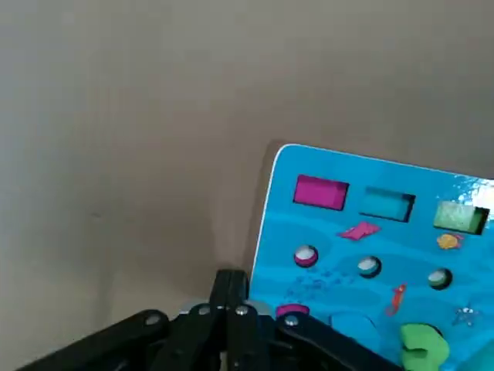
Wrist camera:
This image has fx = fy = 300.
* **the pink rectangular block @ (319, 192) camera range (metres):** 0.146
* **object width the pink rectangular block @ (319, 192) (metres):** 0.013
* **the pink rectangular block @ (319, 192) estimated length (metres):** 0.025
